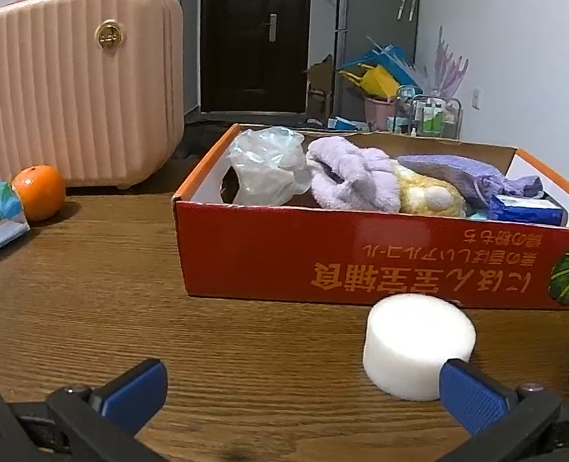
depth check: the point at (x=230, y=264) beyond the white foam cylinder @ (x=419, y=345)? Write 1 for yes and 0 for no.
1
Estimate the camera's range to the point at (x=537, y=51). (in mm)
1154 mm.
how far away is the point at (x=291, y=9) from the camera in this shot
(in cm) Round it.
About 423 cm from the camera.
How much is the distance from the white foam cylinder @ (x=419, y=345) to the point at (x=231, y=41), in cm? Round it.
478 cm or so.
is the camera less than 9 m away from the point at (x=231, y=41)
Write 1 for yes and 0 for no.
1
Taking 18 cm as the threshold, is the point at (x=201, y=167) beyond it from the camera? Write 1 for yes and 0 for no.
1
